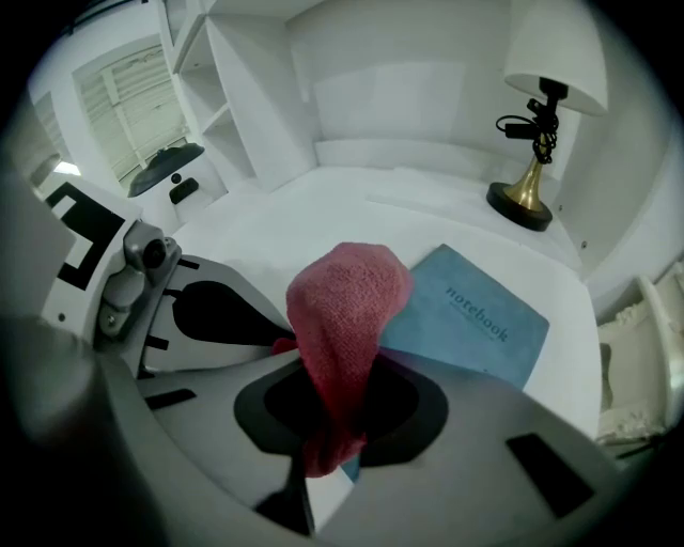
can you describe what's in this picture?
a gripper holds a reddish cloth over a white desk with a blue notebook and a lamp with a white shade and gold base.
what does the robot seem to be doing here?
it seems to be wiping or moving something on the desk with a held cloth.
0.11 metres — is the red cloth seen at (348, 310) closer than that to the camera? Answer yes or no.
yes
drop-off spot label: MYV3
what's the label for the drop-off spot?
MYV3
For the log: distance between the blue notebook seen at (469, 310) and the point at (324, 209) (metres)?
~0.264 metres
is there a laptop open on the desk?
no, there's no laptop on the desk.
